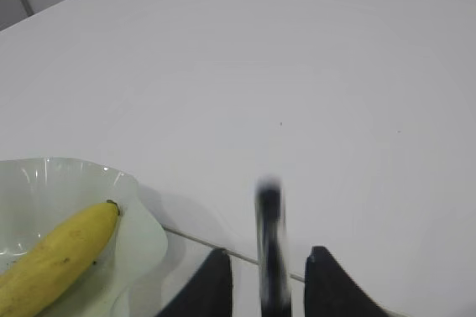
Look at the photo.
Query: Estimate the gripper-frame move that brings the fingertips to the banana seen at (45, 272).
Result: left by 13.6cm, down by 9.1cm, forward by 11.5cm
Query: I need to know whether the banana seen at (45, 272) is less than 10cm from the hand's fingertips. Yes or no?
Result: no
